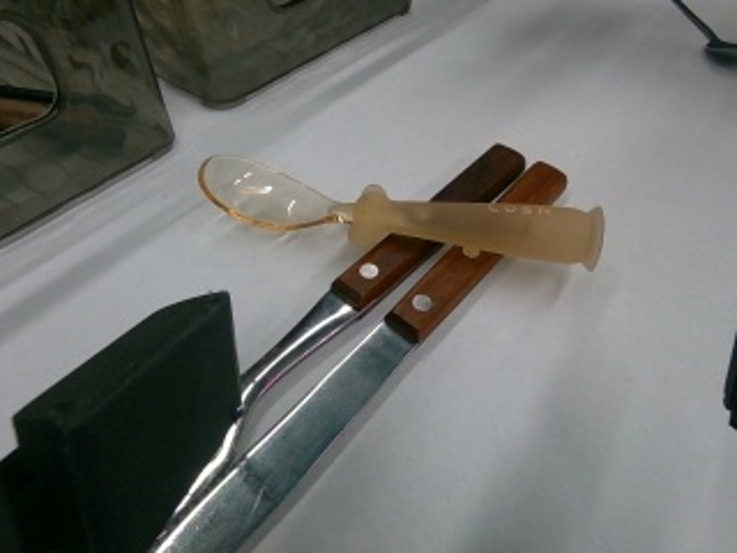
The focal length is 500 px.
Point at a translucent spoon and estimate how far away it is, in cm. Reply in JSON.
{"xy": [540, 233], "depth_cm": 15.3}
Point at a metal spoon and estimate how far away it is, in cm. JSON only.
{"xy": [733, 51], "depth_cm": 29.7}
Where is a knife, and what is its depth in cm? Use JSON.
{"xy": [224, 514], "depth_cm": 11.4}
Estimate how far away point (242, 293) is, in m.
0.156
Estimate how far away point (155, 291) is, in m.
0.153
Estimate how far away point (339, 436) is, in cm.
13.0
